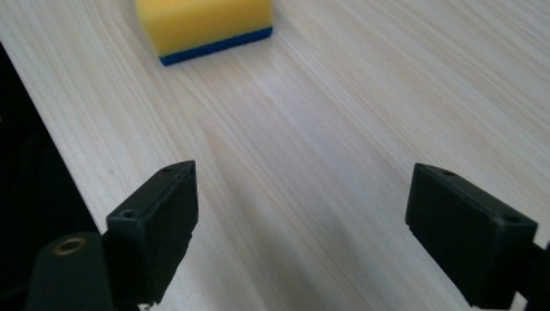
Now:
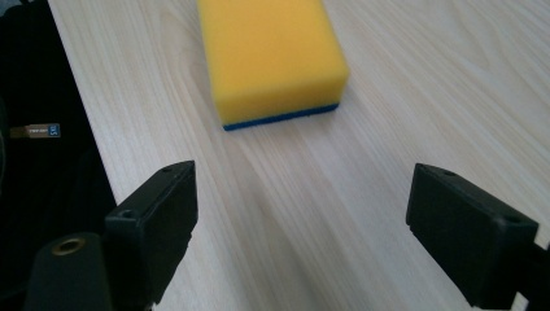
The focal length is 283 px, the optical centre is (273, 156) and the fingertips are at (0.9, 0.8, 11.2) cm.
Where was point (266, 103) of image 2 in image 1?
[197, 26]
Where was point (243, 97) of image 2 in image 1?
[171, 18]
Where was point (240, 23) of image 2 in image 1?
out of view
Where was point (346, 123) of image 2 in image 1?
[288, 54]
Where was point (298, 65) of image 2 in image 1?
out of view
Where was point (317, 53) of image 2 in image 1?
out of view
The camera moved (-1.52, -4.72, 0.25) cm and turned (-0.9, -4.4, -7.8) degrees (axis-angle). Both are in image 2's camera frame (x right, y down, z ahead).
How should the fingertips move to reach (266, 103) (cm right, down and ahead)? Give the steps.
Same point in image 1: (197, 26)
Lens distortion: small
Corrected for the turn = (197, 26) rotated by (0.9, 4.4, 7.8) degrees = (238, 15)
Shift in y = 15 - 103 = -88 px
Pixels from centre = 15 - 156 = -141 px
Depth = (focal length * move down - pixels from centre * move ahead) / shift = (283 * (-4.72) - (-141) * 0.25) / (-88) = (-1335.76 - (-35.25)) / (-88) = -1300.51 / (-88) = 14.8 cm
Right of the camera = (x - centre x) * depth / focal length = (266 - 273) * 14.8 / 283 = -0.4 cm
Down from the camera = (y - centre y) * depth / focal length = (103 - 156) * 14.8 / 283 = -2.8 cm
Offset = (right, down, depth) - fingertips = (-0.4, -2.8, 14.8) - (0.9, 0.8, 11.2) = (-1.3, -3.6, 3.6) cm
Between the fingers? no
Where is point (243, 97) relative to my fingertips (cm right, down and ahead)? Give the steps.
Same point in image 1: (171, 18)
Lens distortion: small
Corrected for the turn = (171, 18) rotated by (0.9, 4.4, 7.8) degrees = (214, 5)
Shift in y = 5 - 97 = -92 px
Pixels from centre = 5 - 156 = -151 px
Depth = (focal length * move down - pixels from centre * move ahead) / shift = (283 * (-4.72) - (-151) * 0.25) / (-92) = (-1335.76 - (-37.75)) / (-92) = -1298.01 / (-92) = 14.1 cm
Right of the camera = (x - centre x) * depth / focal length = (243 - 273) * 14.1 / 283 = -1.5 cm
Down from the camera = (y - centre y) * depth / focal length = (97 - 156) * 14.1 / 283 = -2.9 cm
Offset = (right, down, depth) - fingertips = (-1.5, -2.9, 14.1) - (0.9, 0.8, 11.2) = (-2.4, -3.7, 2.9) cm
Between the fingers? no
